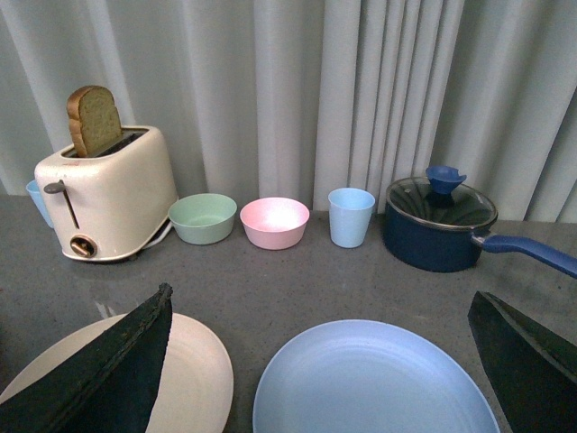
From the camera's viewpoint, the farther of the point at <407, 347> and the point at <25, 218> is the point at <25, 218>.
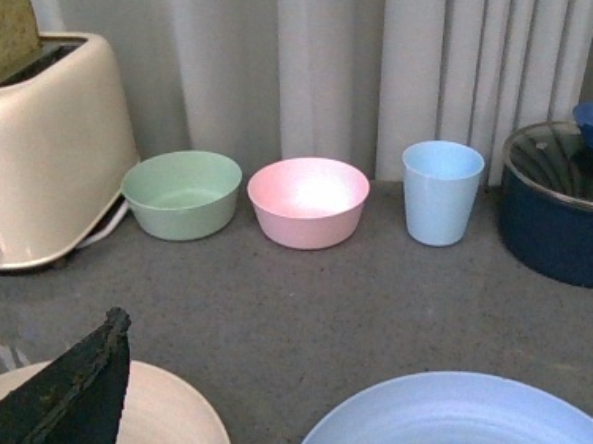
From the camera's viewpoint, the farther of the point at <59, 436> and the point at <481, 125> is the point at <481, 125>.
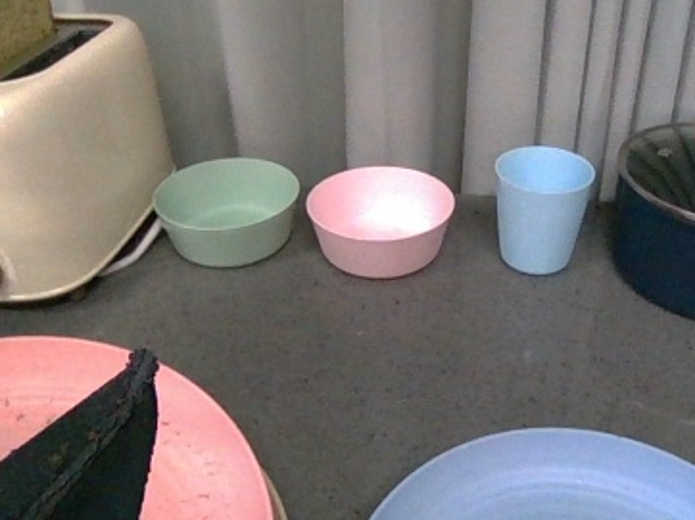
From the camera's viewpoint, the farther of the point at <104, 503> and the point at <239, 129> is the point at <239, 129>.
